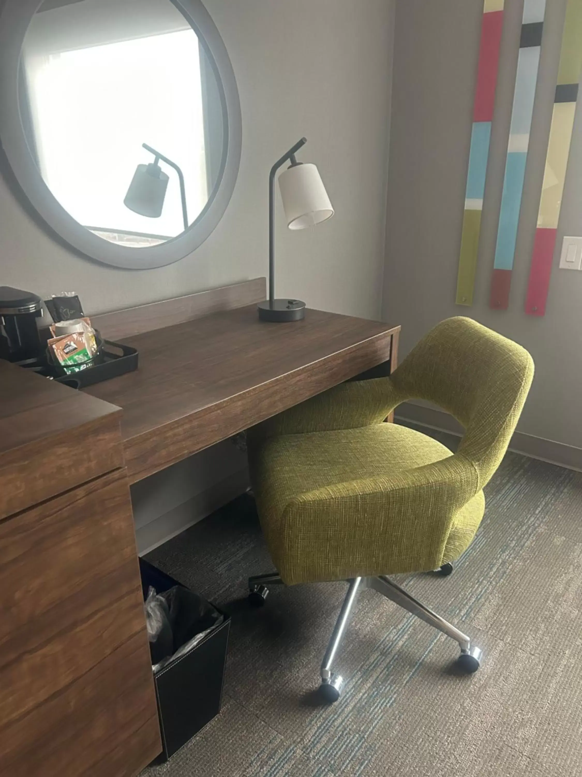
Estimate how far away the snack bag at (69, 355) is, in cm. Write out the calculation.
Edges: (50, 357), (97, 347)
True size ≈ 10.1 cm
Apparent size = √((97 - 50)² + (357 - 347)²) = 48 px
Focal length ≈ 560 px
Distance from the camera = focal length × true size / apparent size = 560 × 10.1 / 48 = 117.8 cm
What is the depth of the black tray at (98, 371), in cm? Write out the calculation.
Edges: (54, 378), (136, 350)
True size ≈ 19.3 cm
Apparent size = √((136 - 54)² + (378 - 350)²) = 87 px
Distance from the camera = focal length × true size / apparent size = 560 × 19.3 / 87 = 124.2 cm
